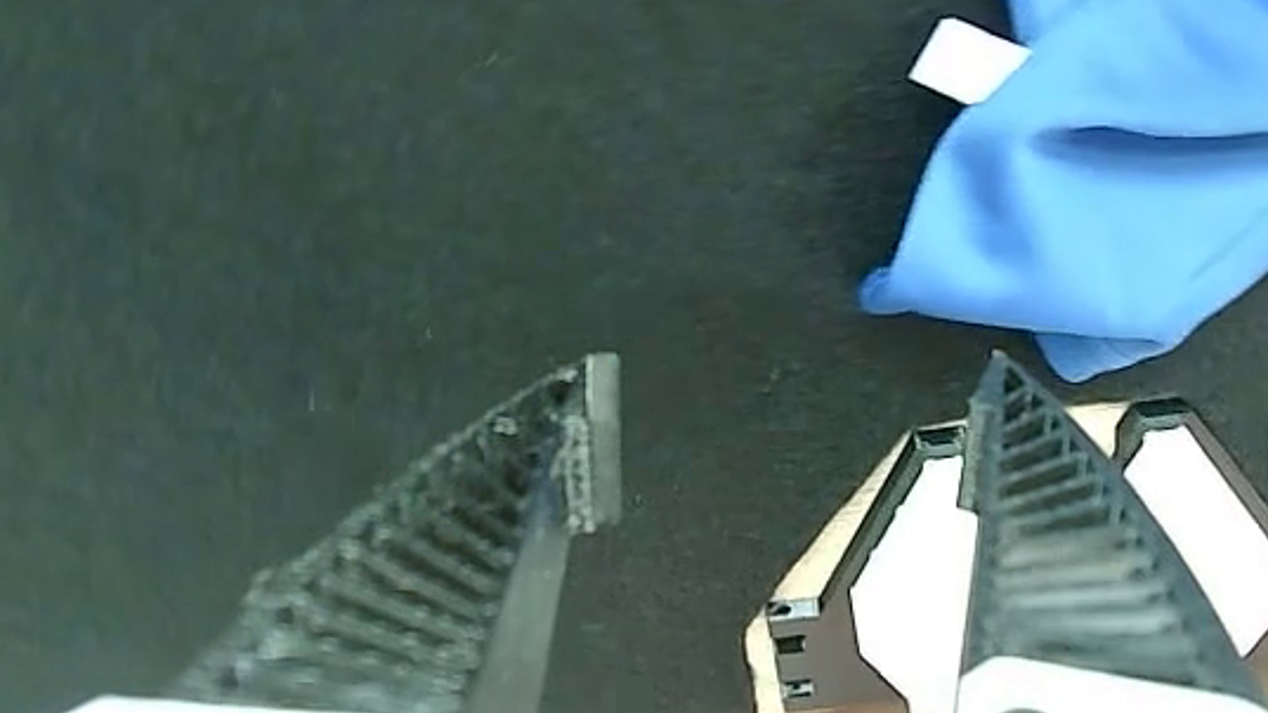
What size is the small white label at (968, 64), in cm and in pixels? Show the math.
Real span ~ 1.9 cm
Endpoints: (923, 45), (1003, 80)
Apparent span = sqrt((1003 - 923)**2 + (80 - 45)**2) = 87 px
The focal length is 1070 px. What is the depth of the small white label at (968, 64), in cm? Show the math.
Depth = focal length * real span / apparent span = 1070 * 1.9 / 87 = 23.4 cm
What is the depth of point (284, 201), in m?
0.252
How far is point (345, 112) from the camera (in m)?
0.243
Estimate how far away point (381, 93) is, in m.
0.241
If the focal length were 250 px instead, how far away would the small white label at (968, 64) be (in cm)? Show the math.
Depth = focal length * real span / apparent span = 250 * 1.9 / 87 = 5.5 cm
